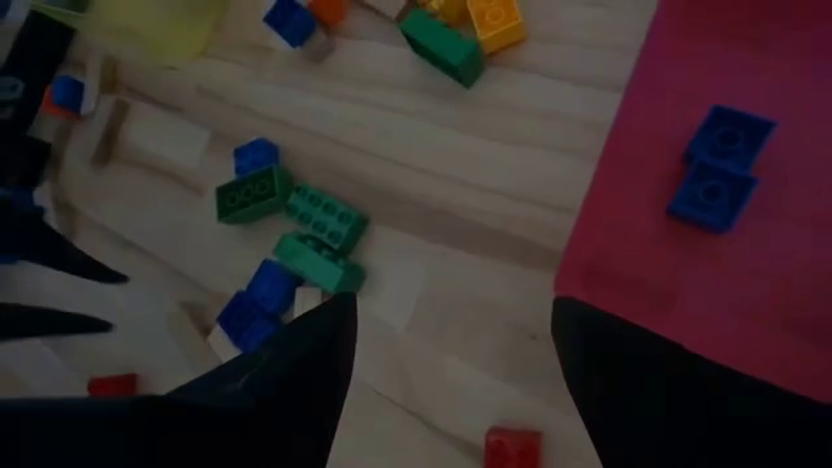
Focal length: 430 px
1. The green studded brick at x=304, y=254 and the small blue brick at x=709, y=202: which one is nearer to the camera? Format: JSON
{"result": "small blue brick"}
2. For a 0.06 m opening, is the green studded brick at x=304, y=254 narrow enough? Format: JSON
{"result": true}
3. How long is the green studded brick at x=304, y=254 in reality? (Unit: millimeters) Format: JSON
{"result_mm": 69}
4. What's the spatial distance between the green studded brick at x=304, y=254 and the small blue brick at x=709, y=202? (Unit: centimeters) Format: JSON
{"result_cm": 26.1}
